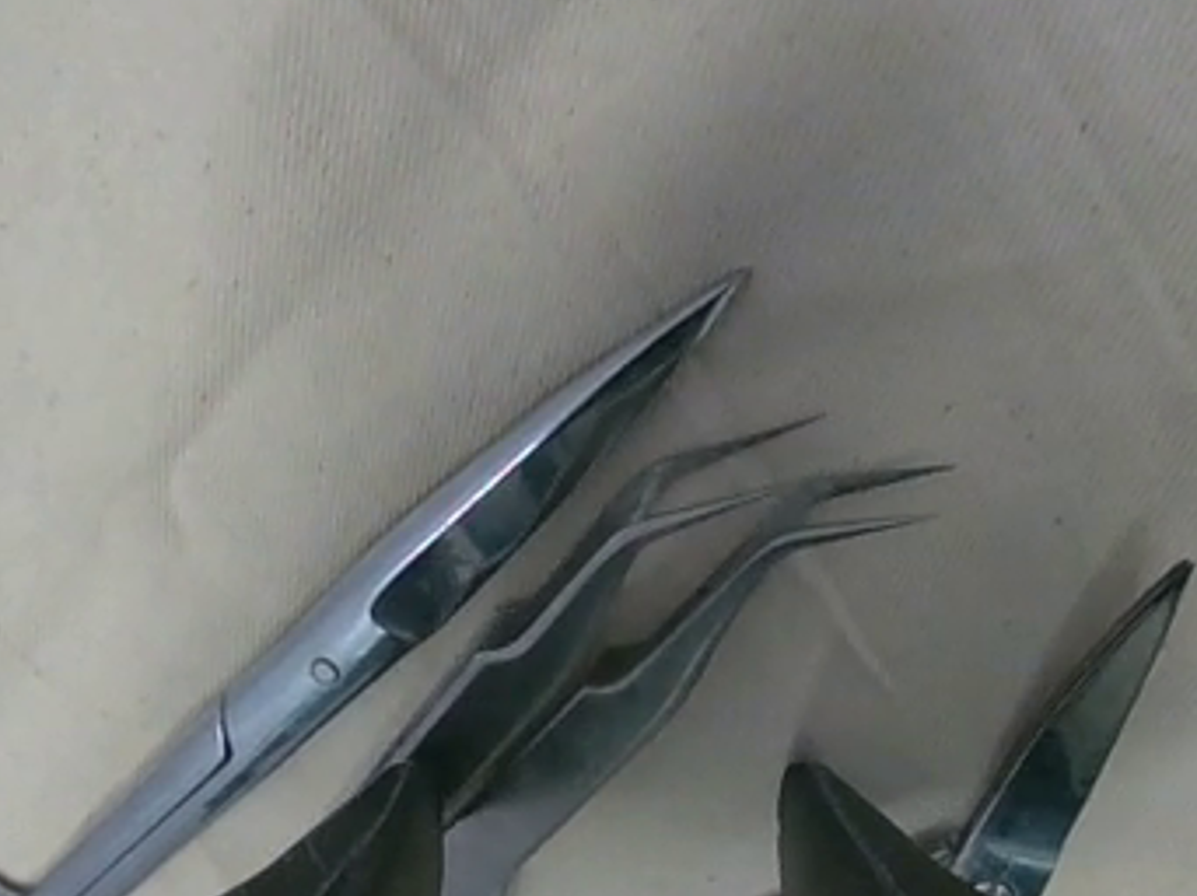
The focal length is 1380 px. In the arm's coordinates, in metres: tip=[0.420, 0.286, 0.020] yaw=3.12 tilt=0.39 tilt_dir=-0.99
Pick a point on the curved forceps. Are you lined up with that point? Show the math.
Curved forceps: pixel (642, 691)
Spot straight below the gripper: (615, 790)
Gap right in the picture ~ 0.004 m
Gap up in the picture ~ 0.014 m
Picture right, in the arm's axes = (cos(yaw), sin(yaw)) = (cos(3.12), sin(3.12)) = (-1.000, 0.022)
Picture up, in the arm's axes = (-sin(yaw), cos(yaw)) = (-0.022, -1.000)
Move = gap right * picture right + gap up * picture up = 0.004 * (-1.000, 0.022) + 0.014 * (-0.022, -1.000) = (-0.004, -0.014) m
New position = tip + move = (0.420, 0.286) + (-0.004, -0.014) = (0.416, 0.272) m
Distance to move = sqrt((-0.004)**2 + (-0.014)**2) = 0.015 m
Lined up (within 0.02 m)? 0.015 < 0.02, so yes
